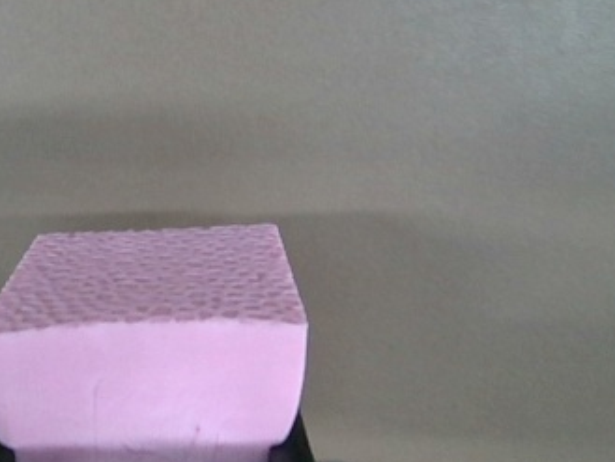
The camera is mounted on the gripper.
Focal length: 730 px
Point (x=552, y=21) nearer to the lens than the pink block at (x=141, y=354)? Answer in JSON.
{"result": false}
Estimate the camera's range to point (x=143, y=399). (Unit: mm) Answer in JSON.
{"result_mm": 127}
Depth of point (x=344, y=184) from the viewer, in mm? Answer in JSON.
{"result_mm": 237}
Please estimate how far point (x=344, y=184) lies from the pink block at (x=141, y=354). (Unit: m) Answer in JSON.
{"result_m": 0.125}
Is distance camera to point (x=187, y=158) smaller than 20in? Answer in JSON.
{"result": true}
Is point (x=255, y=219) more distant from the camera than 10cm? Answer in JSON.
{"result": true}
